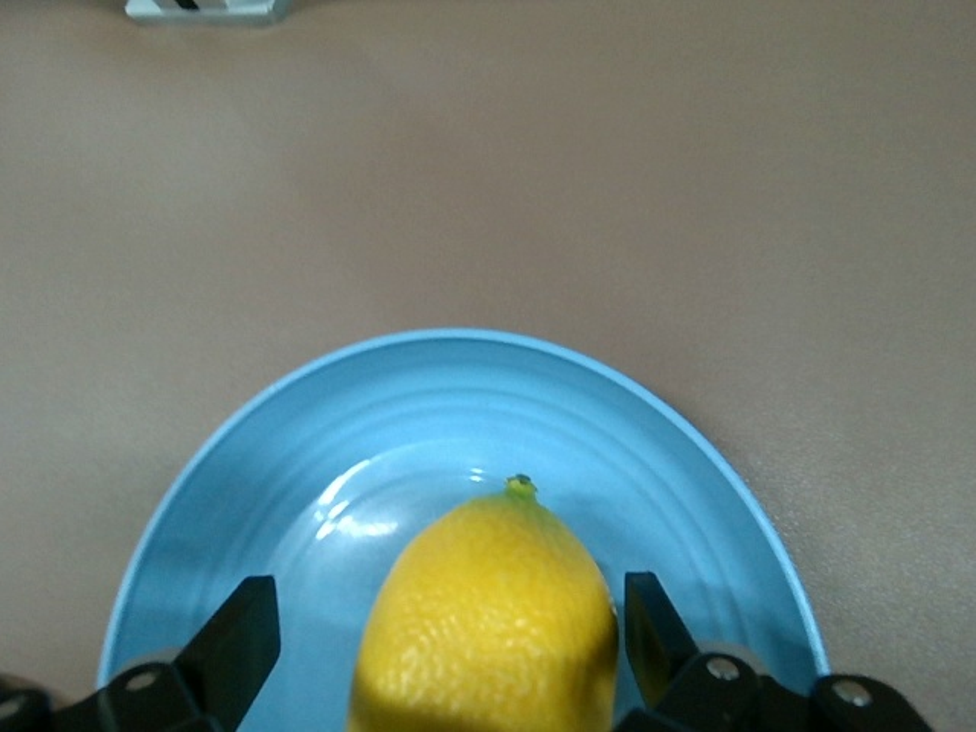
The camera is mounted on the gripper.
Question: Relative to the claw's center line in the wrist camera, how far up or down is the blue plate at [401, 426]?
Answer: About 3.8cm up.

Question: Left or right: where is the lemon relative to the jaws?
Answer: From what I can see, right.

Question: The blue plate right of the gripper? (Y/N)
Answer: N

